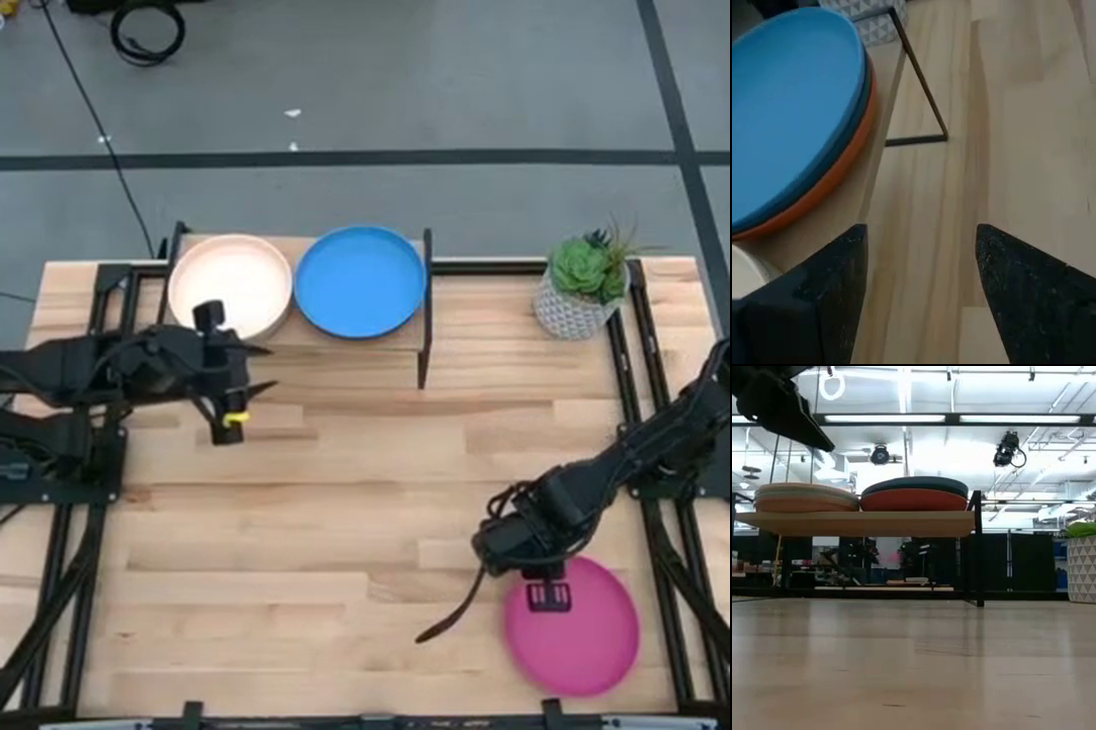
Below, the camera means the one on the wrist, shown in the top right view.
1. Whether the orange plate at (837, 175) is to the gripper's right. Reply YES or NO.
NO
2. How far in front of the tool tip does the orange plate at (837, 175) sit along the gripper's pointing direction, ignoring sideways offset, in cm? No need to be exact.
around 10 centimetres
